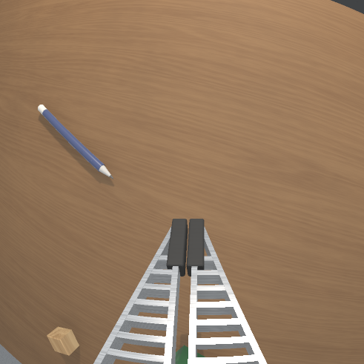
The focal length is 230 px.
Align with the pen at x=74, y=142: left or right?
left
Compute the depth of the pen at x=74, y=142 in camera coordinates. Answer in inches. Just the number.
7.8
